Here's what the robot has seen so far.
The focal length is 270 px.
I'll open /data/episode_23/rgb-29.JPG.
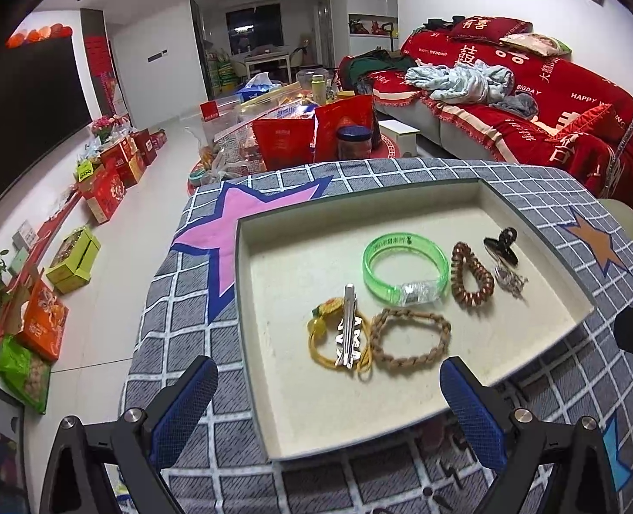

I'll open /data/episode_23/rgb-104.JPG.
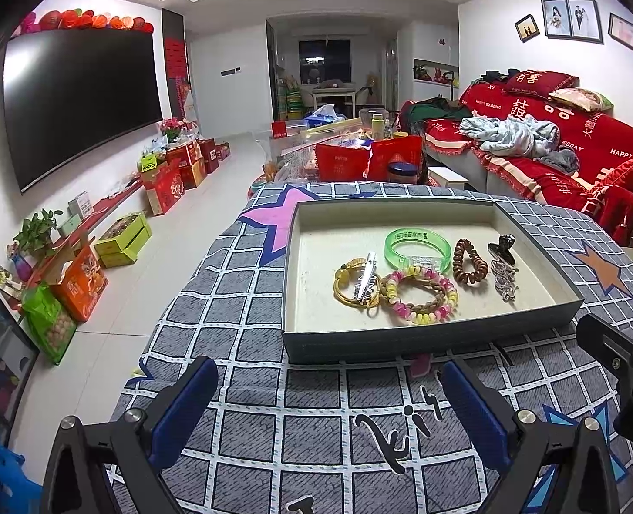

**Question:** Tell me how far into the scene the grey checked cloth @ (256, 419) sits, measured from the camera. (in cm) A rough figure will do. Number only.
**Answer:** 15

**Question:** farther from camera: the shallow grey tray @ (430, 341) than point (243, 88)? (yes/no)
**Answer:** No

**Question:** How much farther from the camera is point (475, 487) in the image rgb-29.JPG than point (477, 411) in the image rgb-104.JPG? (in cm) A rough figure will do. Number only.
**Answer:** 4

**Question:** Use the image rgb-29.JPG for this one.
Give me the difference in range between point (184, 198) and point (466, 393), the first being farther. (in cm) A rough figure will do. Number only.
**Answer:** 149

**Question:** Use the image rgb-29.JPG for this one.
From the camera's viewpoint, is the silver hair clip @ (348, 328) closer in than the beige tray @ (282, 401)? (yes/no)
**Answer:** No

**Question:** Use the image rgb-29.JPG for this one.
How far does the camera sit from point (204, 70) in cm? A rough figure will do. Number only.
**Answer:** 345

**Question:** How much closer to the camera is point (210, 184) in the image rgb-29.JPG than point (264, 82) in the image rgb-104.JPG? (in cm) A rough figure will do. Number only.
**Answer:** 349

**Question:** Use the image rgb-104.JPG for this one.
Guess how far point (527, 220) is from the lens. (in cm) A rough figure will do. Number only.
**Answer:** 36

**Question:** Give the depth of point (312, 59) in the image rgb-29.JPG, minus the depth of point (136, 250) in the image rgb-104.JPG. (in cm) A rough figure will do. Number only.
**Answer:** 308

